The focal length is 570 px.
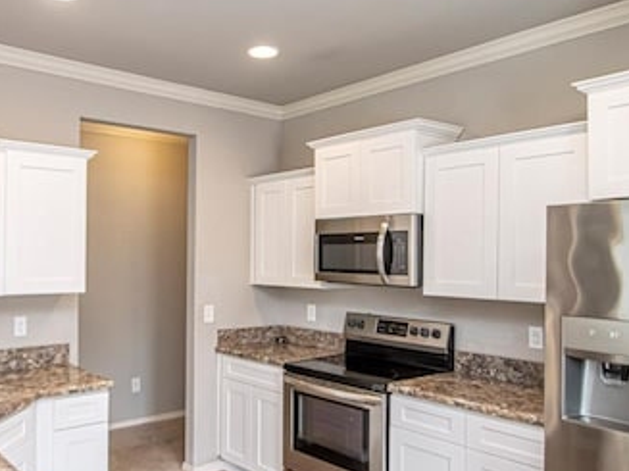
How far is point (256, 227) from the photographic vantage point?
4.41 meters

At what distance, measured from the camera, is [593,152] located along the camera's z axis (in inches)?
103

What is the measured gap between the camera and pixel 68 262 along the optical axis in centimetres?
304

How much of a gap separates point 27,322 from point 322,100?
2635mm

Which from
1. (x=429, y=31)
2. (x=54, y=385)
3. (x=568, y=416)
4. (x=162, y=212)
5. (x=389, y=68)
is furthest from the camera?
(x=162, y=212)

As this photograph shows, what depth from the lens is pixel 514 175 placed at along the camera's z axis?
307cm

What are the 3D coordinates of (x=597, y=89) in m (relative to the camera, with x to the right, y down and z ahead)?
(1.11, -0.59, 2.61)

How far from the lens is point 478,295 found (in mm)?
3152

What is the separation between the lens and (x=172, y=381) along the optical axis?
18.2 ft

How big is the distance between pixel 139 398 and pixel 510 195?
386cm

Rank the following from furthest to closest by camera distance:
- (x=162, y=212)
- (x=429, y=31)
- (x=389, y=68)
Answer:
(x=162, y=212) → (x=389, y=68) → (x=429, y=31)

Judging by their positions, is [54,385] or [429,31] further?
[429,31]

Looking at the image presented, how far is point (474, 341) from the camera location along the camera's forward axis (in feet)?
11.4

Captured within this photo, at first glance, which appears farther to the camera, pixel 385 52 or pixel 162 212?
pixel 162 212

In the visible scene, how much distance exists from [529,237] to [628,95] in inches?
29.6

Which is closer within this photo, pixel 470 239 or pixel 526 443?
pixel 526 443

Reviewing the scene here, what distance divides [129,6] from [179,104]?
54.6 inches

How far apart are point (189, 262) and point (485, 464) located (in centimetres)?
235

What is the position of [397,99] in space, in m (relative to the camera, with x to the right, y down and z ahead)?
(0.51, -0.90, 4.00)

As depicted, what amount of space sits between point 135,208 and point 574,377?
4045 mm

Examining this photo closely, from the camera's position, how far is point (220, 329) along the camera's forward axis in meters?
4.23

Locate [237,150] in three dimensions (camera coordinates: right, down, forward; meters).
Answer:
(-0.62, -0.65, 4.43)

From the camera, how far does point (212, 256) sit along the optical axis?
421cm
